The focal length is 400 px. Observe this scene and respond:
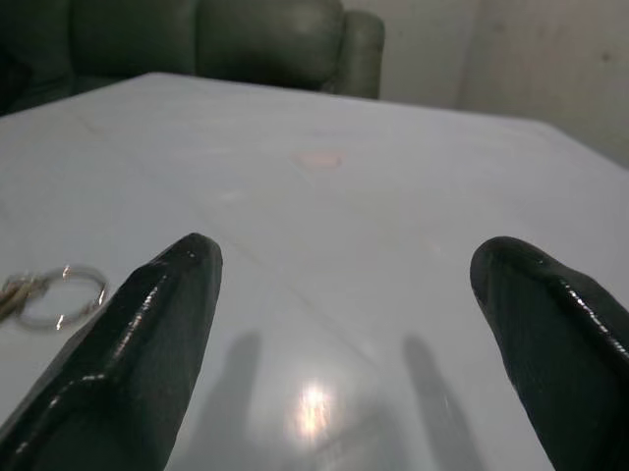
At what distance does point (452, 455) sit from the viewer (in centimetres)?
15.8

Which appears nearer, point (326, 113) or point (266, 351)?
point (266, 351)

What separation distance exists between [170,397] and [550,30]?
1188 millimetres

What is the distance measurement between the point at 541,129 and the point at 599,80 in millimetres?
188

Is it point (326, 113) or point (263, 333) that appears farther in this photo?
point (326, 113)

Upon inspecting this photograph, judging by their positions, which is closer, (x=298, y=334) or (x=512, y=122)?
(x=298, y=334)

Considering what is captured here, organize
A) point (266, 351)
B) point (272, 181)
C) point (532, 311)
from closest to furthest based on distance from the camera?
point (532, 311), point (266, 351), point (272, 181)

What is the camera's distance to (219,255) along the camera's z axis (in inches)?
4.10

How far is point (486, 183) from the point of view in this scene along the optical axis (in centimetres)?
44.2

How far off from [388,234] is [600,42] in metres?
0.83

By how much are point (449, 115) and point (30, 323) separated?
2.519 ft

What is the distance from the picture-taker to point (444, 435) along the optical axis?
0.544 feet

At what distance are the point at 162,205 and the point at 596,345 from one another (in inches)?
12.14

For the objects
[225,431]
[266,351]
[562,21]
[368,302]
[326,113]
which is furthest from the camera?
[562,21]

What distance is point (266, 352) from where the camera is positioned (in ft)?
0.65

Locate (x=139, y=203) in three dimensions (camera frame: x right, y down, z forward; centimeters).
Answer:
(-13.7, -1.9, 31.8)

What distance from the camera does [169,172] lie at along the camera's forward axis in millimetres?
379

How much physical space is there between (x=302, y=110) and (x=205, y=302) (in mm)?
671

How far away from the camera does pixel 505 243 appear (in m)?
0.09

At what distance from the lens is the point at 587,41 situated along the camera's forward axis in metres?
0.85

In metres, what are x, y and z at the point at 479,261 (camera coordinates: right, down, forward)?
(0.043, 0.009, 0.102)

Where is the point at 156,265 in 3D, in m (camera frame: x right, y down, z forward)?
(-0.030, 0.007, 0.078)

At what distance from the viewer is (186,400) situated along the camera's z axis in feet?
0.25
